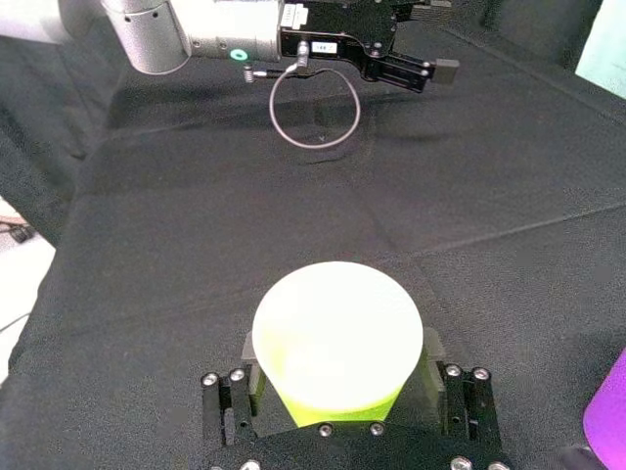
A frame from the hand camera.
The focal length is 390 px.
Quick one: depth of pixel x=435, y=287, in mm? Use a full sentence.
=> The camera is separated from pixel x=435, y=287 by 259 millimetres.
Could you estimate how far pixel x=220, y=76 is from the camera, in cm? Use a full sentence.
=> Pixel x=220, y=76 lies at roughly 54 centimetres from the camera.
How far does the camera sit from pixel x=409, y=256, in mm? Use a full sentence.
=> Relative to the camera, pixel x=409, y=256 sits at a depth of 280 millimetres.
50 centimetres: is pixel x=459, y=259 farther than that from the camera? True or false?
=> false
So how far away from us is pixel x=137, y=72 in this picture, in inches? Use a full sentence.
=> Seen from the camera, pixel x=137, y=72 lies at a depth of 22 inches.
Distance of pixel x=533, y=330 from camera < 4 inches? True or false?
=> false
